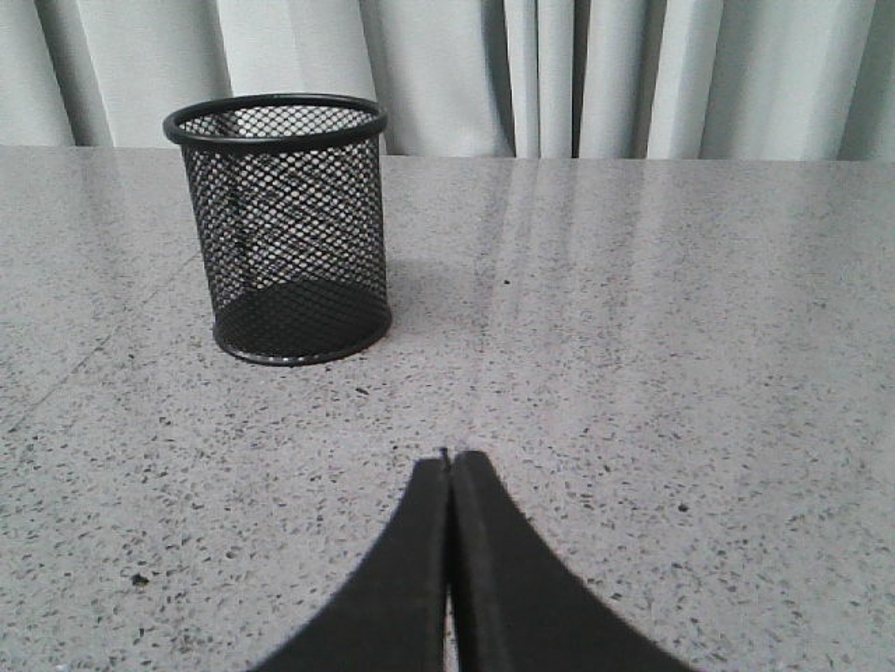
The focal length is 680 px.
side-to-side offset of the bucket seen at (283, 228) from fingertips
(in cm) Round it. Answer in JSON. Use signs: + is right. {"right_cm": -6}
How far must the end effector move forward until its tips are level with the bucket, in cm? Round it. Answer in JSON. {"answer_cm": 16}
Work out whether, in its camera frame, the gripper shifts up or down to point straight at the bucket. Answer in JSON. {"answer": "up"}
